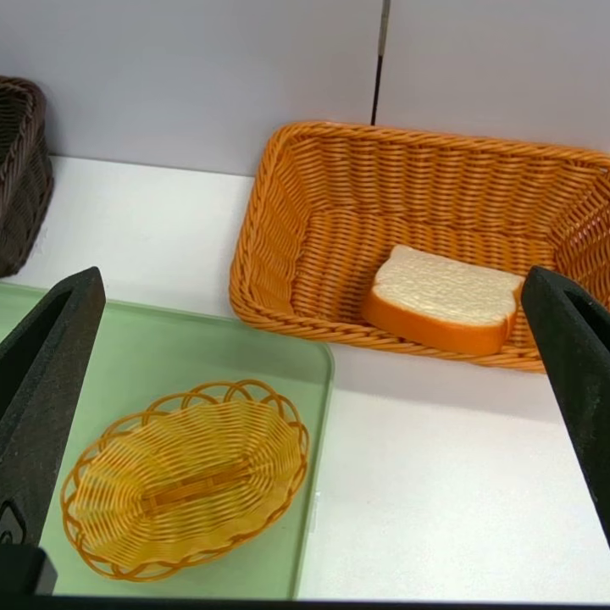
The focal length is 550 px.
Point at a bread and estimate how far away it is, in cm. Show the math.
Location: (446, 297)
Endpoints: (372, 284), (515, 321)
Apparent span = √((515 - 372)² + (321 - 284)²) = 148 px
True span ≈ 10.0 cm
Depth = focal length × true span / apparent span = 550 × 10.0 / 148 = 37.2 cm
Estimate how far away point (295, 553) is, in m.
0.407
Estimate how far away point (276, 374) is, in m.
0.469
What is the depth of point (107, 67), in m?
0.471
